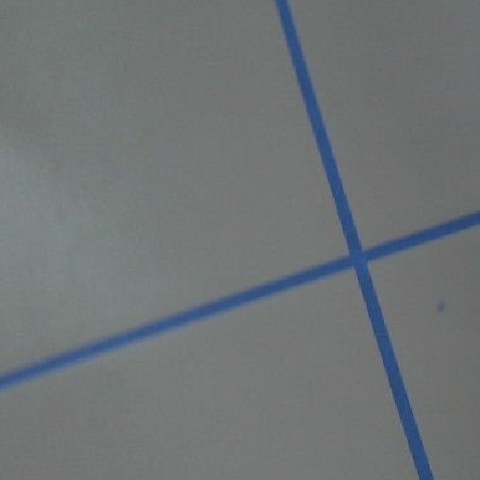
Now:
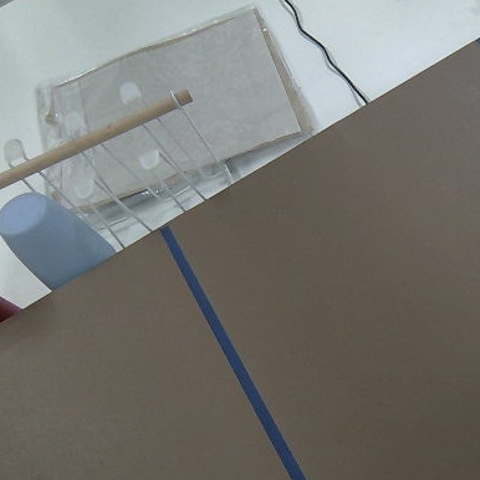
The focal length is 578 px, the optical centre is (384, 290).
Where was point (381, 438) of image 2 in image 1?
[411, 119]
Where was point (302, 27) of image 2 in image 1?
out of view
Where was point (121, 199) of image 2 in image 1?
out of view
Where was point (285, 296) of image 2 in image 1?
out of view
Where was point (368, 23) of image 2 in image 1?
out of view
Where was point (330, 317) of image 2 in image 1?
out of view
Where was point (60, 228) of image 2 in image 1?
out of view
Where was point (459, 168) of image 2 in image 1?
out of view
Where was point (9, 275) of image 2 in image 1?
out of view
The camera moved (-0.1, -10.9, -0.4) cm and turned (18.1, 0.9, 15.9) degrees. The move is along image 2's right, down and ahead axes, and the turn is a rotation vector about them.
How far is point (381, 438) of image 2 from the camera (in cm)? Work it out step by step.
Same point in image 1: (411, 119)
Lens distortion: small
Without the rotation = (411, 119) rotated by (-18.1, -0.9, -15.9) degrees = (380, 305)
Shift in y = 305 - 438 = -133 px
Pixels from centre = 305 - 290 = 15 px
Depth = (focal length × move down - pixels from centre × move ahead) / shift = (578 × (-10.9) - 15 × (-0.4)) / (-133) = (-6300.2 - (-6)) / (-133) = -6294.2 / (-133) = 47.3 cm
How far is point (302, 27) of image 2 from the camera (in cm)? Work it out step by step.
Same point in image 1: out of view, so can't triangulate
Depth by eye ≈ 84.7 cm
